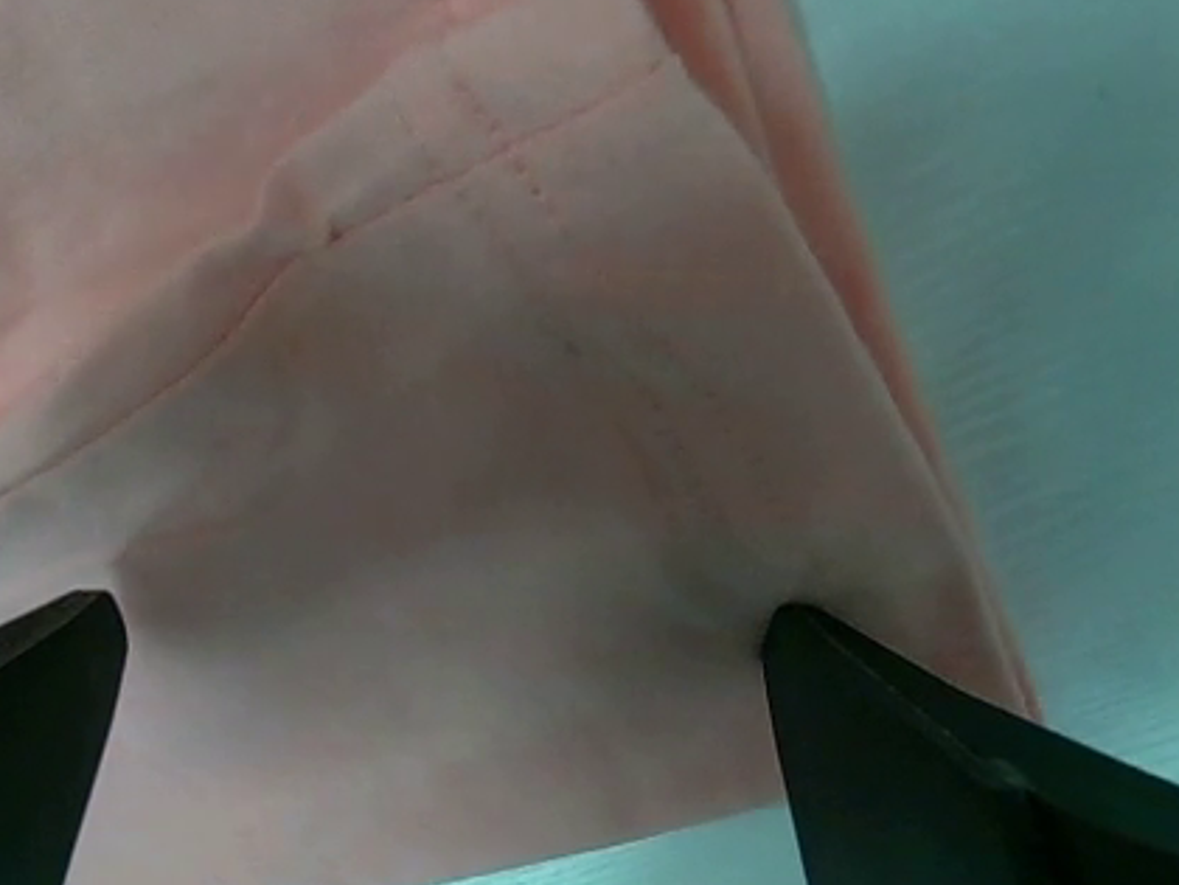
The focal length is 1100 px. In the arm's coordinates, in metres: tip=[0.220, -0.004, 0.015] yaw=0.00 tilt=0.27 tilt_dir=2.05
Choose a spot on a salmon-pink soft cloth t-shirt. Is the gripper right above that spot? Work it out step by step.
Salmon-pink soft cloth t-shirt: pixel (296, 234)
Going straight down, the gripper lands at: (448, 600)
Offset right in the image ≈ -0.017 m
Offset up in the image ≈ 0.053 m
Image right, in the arm's axes = (cos(yaw), sin(yaw)) = (cos(0.00), sin(0.00)) = (1.000, 0.000)
Image up, in the arm's axes = (-sin(yaw), cos(yaw)) = (0.000, 1.000)
Move = offset right * image right + offset up * image up = -0.017 * (1.000, 0.000) + 0.053 * (0.000, 1.000) = (-0.017, 0.053) m
New position = tip + move = (0.220, -0.004) + (-0.017, 0.053) = (0.203, 0.049) m
Length of the move = sqrt((-0.017)^2 + 0.053^2) = 0.056 m
Lined up (within 0.02 m)? 0.056 >= 0.02, so no
